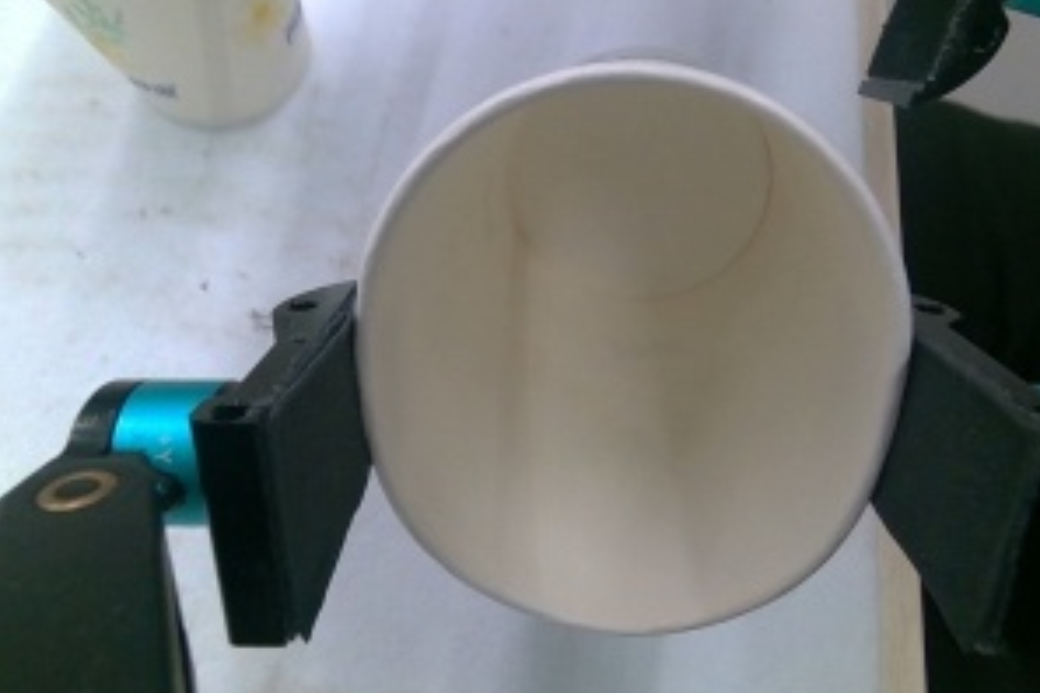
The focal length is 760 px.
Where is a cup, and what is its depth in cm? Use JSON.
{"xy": [635, 341], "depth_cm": 15.0}
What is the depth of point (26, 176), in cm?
22.1
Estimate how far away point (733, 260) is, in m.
0.145
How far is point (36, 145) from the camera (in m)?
0.225
